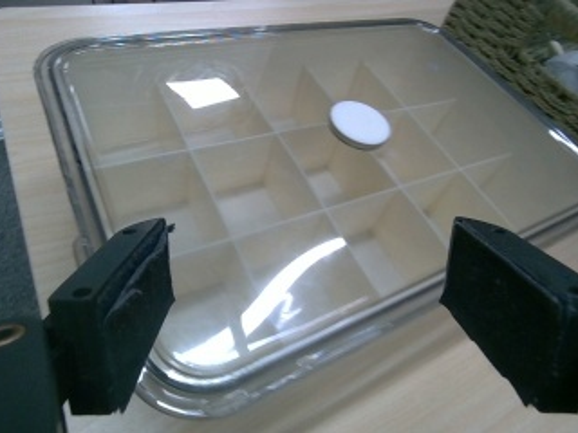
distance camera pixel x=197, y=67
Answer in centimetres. 25.4 cm.
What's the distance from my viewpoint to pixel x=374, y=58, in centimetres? 33.2 cm.
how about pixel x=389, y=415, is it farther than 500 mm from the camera Nope.
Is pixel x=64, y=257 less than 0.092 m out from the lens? Nope.
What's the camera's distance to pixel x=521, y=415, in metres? 0.234 m.
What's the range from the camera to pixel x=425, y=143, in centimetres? 29.1 cm.
